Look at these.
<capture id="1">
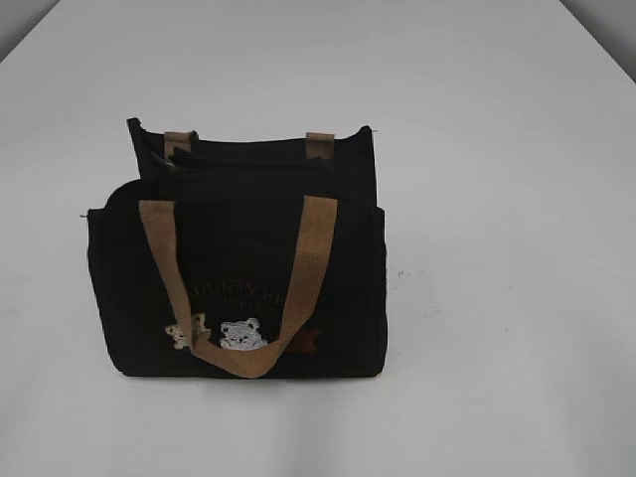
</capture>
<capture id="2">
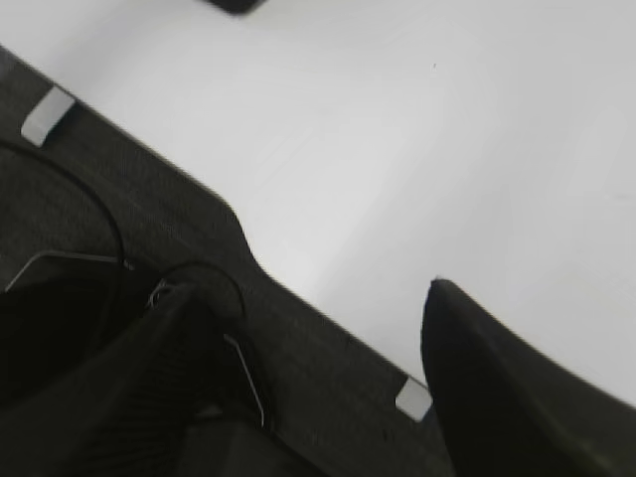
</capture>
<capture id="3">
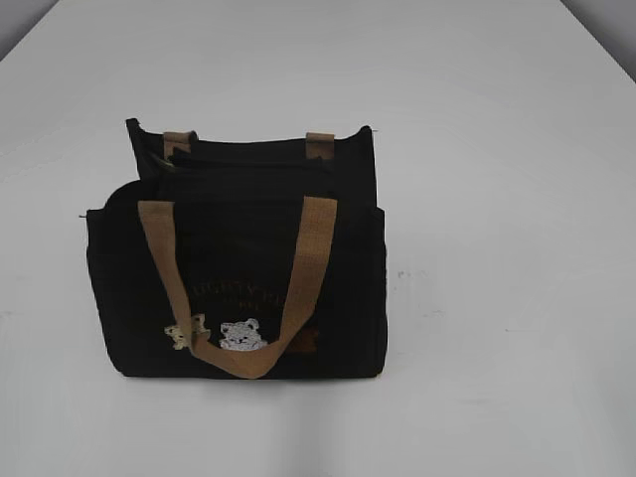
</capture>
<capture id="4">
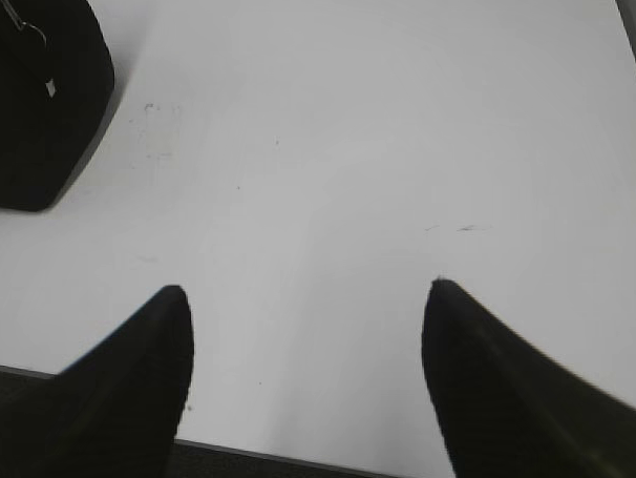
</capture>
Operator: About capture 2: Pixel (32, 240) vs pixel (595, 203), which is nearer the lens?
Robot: pixel (595, 203)
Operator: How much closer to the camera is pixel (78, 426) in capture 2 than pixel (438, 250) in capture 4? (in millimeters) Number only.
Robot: 311
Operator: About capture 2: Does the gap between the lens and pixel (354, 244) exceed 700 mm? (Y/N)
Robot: N
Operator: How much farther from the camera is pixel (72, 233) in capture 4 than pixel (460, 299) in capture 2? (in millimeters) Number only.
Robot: 267
